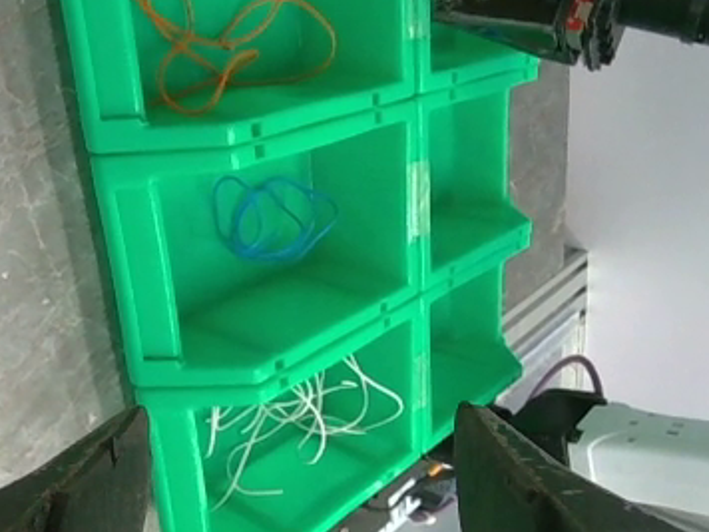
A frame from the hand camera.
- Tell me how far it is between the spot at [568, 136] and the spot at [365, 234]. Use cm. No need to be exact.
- roughly 42 centimetres
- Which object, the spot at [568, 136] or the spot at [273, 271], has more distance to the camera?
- the spot at [568, 136]
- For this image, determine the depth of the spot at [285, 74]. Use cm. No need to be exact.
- roughly 47 centimetres
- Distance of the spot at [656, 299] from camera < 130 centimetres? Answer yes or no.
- yes
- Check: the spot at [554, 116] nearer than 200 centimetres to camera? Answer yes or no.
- yes
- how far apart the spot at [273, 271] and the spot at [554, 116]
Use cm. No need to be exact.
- roughly 39 centimetres
